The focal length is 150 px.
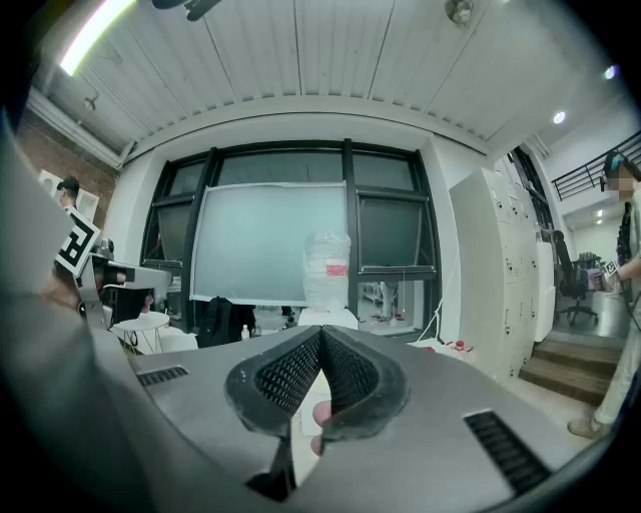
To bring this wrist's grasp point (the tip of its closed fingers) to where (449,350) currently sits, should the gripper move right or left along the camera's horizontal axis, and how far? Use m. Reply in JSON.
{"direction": "right", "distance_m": 0.996}

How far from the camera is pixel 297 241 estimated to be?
1432mm

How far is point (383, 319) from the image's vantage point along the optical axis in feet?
5.489

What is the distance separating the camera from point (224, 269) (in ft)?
4.563

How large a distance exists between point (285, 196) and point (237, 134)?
105.6 cm

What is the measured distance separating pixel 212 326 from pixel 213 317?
0.265 feet

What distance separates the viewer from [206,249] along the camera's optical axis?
1.417 metres

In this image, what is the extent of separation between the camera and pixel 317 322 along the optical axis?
2.289ft

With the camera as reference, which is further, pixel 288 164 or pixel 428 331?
pixel 288 164

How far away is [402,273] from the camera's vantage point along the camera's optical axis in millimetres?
1328

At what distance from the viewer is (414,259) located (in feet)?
4.906

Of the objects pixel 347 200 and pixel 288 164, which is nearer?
pixel 347 200

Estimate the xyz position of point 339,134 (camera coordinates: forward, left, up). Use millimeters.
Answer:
(1492, -207, 1346)

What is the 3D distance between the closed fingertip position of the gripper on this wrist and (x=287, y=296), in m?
1.347

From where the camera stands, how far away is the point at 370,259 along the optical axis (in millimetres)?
1426

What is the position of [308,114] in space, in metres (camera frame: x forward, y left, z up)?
(1.265, 0.126, 1.429)

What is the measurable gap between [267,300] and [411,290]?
1.645 metres

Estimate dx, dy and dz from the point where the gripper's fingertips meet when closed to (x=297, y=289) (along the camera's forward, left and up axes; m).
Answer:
(1.272, 0.208, -0.296)

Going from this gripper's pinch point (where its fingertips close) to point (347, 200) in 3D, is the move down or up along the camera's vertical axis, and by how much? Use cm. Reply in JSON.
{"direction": "up", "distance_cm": 54.3}

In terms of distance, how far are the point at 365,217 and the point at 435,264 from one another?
877 mm

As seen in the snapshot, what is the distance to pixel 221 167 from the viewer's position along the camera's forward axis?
163.1 centimetres

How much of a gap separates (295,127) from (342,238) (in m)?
1.494

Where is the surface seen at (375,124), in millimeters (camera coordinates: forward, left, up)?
(1310, -585, 1374)

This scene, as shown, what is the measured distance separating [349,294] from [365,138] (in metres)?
1.736
